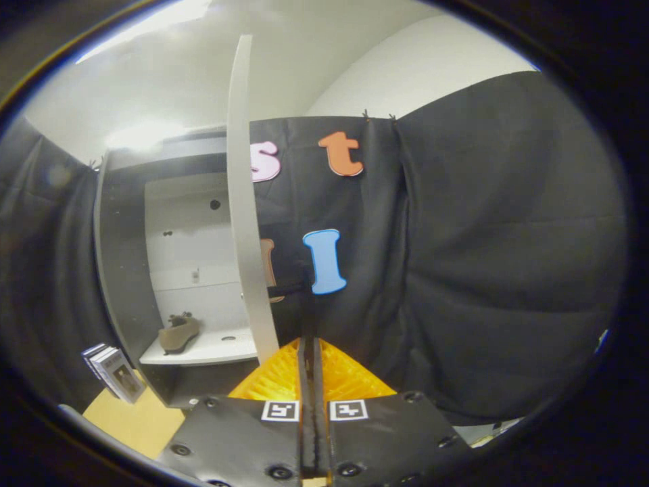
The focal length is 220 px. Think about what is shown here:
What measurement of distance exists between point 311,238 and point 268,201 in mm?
135

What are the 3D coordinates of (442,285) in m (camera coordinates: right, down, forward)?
(0.267, 0.103, 0.441)

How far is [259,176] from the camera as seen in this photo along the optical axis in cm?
47.4

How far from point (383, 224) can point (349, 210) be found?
3.55 inches

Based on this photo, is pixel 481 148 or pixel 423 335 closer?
pixel 481 148

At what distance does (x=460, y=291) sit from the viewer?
1.301ft

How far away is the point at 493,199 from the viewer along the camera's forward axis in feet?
1.06

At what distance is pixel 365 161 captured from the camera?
1.671ft

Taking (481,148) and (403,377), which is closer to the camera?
(481,148)

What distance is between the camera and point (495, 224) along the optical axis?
324 millimetres

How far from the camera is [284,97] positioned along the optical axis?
100.8 centimetres

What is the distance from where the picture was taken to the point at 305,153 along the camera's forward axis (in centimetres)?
48.7

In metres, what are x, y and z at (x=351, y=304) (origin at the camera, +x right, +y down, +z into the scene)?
(0.067, 0.166, 0.508)

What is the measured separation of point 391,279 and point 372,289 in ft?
0.18

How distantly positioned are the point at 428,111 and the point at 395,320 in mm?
624

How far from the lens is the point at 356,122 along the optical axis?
51.4 centimetres

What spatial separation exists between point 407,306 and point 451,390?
0.31m

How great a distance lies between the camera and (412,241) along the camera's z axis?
51.6cm

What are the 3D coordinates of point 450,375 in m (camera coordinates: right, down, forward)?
(0.325, 0.370, 0.388)

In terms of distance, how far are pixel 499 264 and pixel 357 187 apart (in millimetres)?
368
